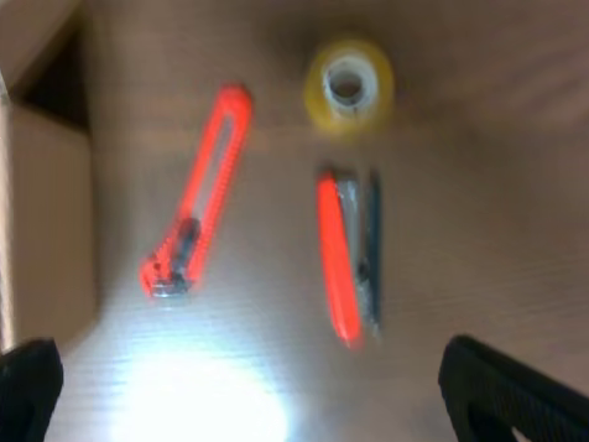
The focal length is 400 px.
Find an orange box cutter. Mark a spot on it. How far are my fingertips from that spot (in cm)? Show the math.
Where the fingertips would meet: pixel (246, 368), depth ≈ 9.5 cm
Orange box cutter: pixel (172, 268), depth ≈ 27.4 cm
Forward = object depth - fingertip depth = 27.4 - 9.5 = 17.9 cm
Right of the fingertips ≈ -5.1 cm
Down from the fingertips ≈ -0.3 cm
Straight-line distance = sqrt(forward^2 + right^2 + down^2) = sqrt(17.9^2 + (-5.1)^2 + (-0.3)^2) = 18.6 cm
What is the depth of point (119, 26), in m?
0.269
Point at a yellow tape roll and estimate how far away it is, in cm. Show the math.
Location: (348, 91)
Edges: (348, 40), (348, 135)
Apparent size = 135 - 40 = 95 px
Real size ≈ 6.0 cm
Distance = focal length * real size / apparent size = 400 * 6.0 / 95 = 25.3 cm
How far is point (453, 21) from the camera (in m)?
0.266
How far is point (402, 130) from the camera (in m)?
0.270
